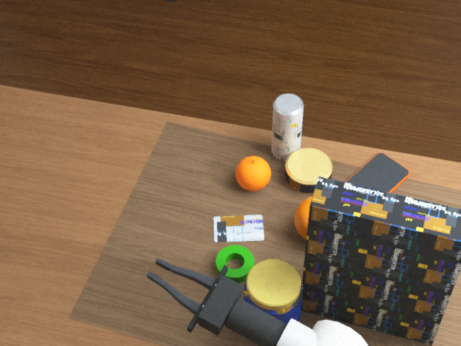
[request] Which is farther from the spot the photo was taken from, the box at pixel [380, 259] or the card at pixel [238, 228]? Use a full sentence.
[reply] Depth comparison of the box at pixel [380, 259] and the card at pixel [238, 228]: the farther is the card.
[request] Could you check if the can at pixel [307, 169] is closer to the camera than 0.65 m? (yes/no)
[reply] No
[request] is point [296, 277] further away than 0.6 m from cam
(yes/no)
[reply] Yes
[request] Of point [144, 104] and point [418, 325], which sits deeper in the scene? Use a full sentence.
[reply] Measured from the camera, the farther of point [144, 104] and point [418, 325] is point [144, 104].
[request] What's the distance to point [377, 294] from the camera position? Use a full sentence.
[reply] The distance between the lens and point [377, 294] is 1.25 m.
[request] Report the point-to-point distance between the card at pixel [238, 228] and point [296, 277]. Use a full sentence.
[reply] The direct distance between the card at pixel [238, 228] and point [296, 277] works out to 0.24 m.
[request] depth from camera for the jar at pixel [275, 290]
Use a full sentence.
[reply] In this image, the depth of the jar at pixel [275, 290] is roughly 1.23 m.
